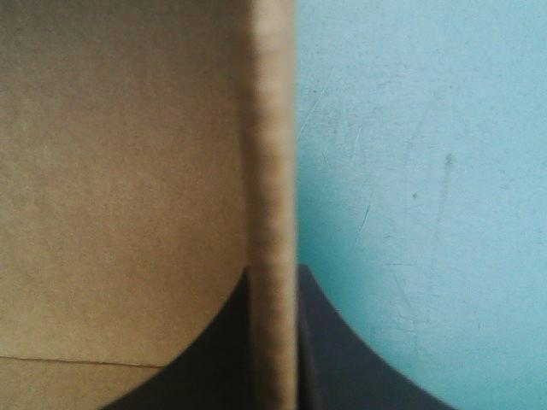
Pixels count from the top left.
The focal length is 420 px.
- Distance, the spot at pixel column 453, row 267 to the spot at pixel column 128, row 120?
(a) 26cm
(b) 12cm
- (a)
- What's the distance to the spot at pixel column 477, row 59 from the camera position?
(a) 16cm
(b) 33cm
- (b)
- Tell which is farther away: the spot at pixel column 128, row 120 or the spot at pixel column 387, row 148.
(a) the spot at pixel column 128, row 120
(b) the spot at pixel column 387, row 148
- (b)
